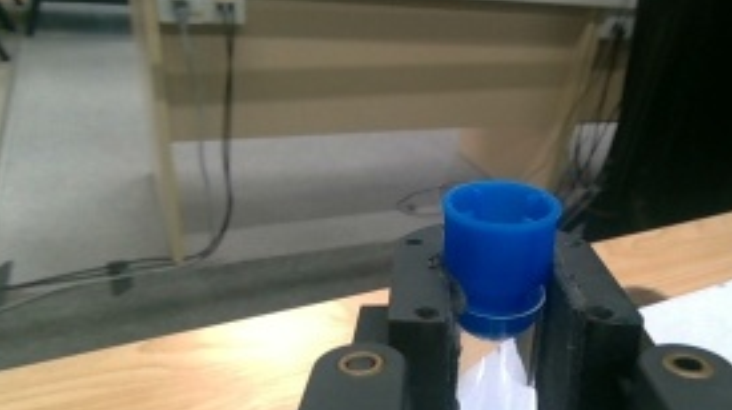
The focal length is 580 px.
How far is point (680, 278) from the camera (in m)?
0.474
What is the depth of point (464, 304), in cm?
9.2
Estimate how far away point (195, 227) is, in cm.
163.0
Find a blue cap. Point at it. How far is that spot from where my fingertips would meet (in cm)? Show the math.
Where the fingertips would meet: pixel (479, 278), depth ≈ 11.2 cm
Blue cap: pixel (501, 211), depth ≈ 10.1 cm
Ahead = object depth - fingertip depth = 10.1 - 11.2 = -1.1 cm
Right of the fingertips ≈ 0.3 cm
Down from the fingertips ≈ -1.2 cm
Straight-line distance = sqrt(ahead^2 + right^2 + down^2) = sqrt((-1.1)^2 + 0.3^2 + (-1.2)^2) = 1.7 cm
